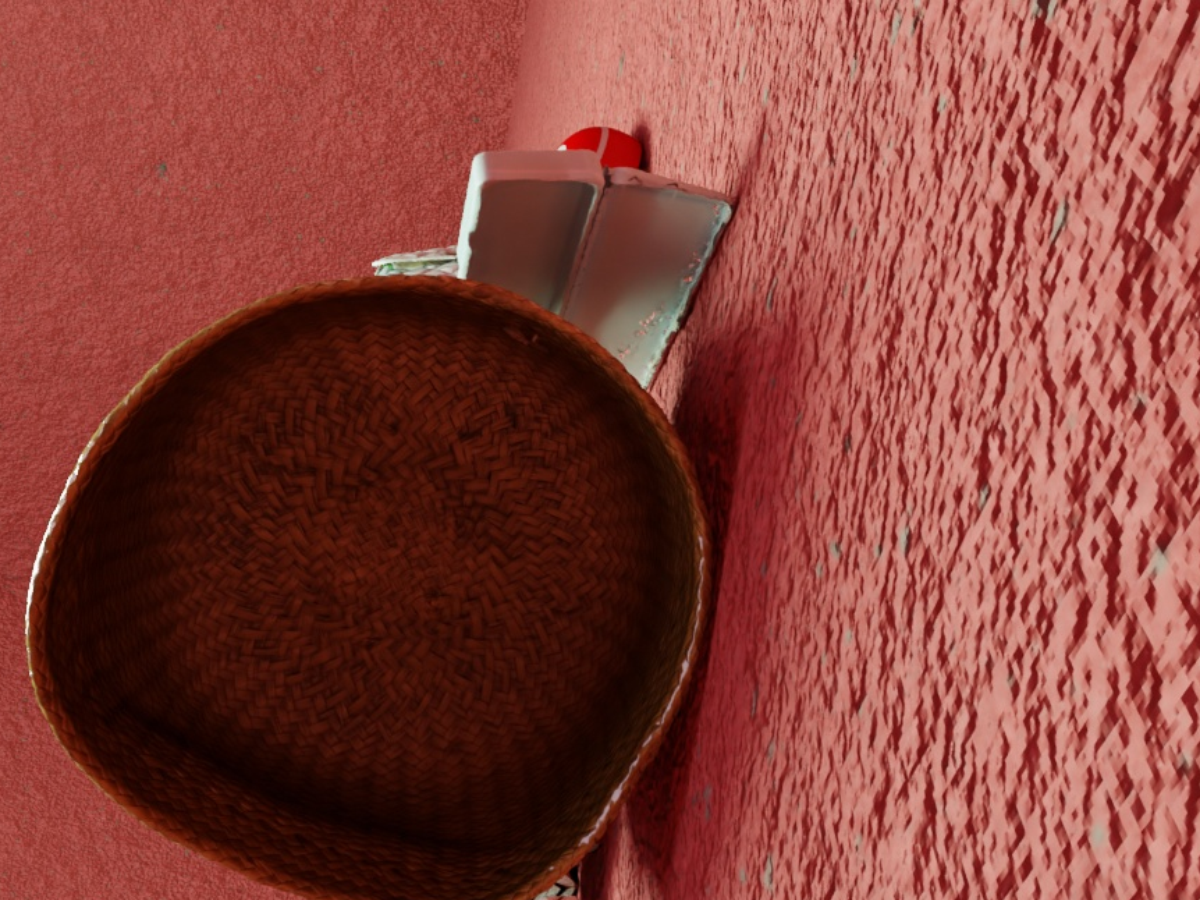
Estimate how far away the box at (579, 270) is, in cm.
71.2
